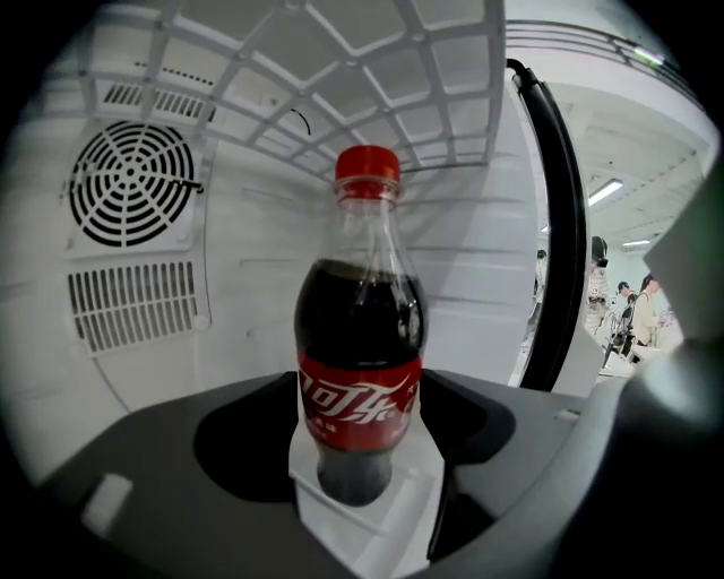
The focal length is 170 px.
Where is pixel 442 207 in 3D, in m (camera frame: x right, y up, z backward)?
(0.065, 0.066, -0.123)

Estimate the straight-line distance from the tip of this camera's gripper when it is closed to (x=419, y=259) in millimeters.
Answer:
93

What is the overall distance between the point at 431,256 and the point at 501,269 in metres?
0.056

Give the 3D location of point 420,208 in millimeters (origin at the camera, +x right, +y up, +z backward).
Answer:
(48, 68, -133)

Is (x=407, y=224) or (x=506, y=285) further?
(x=407, y=224)

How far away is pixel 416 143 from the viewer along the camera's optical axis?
0.313 ft

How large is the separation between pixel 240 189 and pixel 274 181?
34 mm

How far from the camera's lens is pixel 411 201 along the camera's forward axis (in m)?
0.135

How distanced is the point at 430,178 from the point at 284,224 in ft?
0.438

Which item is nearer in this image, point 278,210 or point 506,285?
point 506,285

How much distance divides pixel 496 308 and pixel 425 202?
0.336ft

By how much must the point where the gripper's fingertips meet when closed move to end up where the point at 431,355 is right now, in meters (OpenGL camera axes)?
(0.055, -0.009, -0.035)

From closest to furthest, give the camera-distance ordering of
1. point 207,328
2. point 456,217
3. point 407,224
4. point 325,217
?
point 207,328 → point 456,217 → point 407,224 → point 325,217

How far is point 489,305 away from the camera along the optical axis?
0.116 meters

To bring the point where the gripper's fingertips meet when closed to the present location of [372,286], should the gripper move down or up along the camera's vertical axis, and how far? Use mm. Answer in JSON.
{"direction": "up", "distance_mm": 54}

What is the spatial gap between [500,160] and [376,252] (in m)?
0.140

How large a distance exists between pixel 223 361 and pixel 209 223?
4.05 inches

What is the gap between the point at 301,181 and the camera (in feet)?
0.498

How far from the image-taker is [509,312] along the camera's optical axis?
0.356 ft

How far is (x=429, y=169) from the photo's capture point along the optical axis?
12.1 centimetres

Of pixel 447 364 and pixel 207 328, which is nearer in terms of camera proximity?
pixel 207 328

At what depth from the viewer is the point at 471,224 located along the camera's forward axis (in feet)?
0.376

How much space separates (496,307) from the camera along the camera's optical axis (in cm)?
11.4

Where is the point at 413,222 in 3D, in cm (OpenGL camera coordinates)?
(4.3, 5.7, -13.7)

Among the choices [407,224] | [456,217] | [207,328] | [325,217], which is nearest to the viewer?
[207,328]

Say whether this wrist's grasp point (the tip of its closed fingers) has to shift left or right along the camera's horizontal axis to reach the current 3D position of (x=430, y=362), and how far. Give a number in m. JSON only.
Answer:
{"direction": "right", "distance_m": 0.055}

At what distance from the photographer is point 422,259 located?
0.139 m
